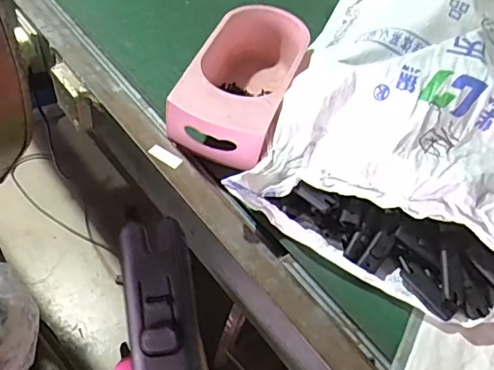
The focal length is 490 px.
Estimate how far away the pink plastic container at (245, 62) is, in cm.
78.6
